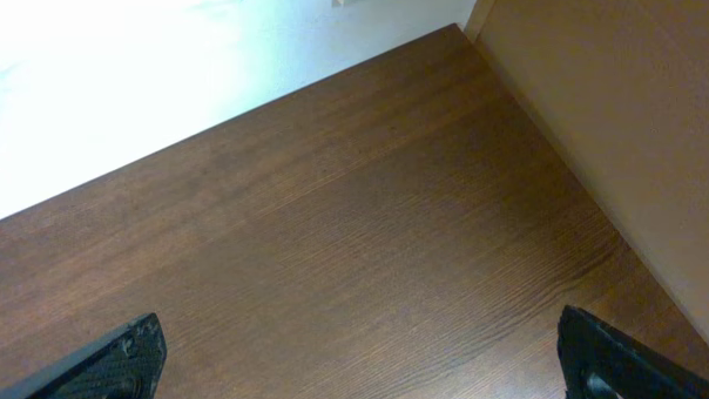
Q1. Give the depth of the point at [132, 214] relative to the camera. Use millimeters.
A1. I'd estimate 469 millimeters.

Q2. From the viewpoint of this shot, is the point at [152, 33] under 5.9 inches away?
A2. no

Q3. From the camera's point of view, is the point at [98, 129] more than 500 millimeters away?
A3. no

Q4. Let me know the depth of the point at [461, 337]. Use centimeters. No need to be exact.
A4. The depth is 46 centimeters.

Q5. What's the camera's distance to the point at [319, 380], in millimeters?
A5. It's 428 millimeters away.

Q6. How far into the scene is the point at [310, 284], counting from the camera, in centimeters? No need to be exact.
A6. Roughly 46 centimeters from the viewpoint.

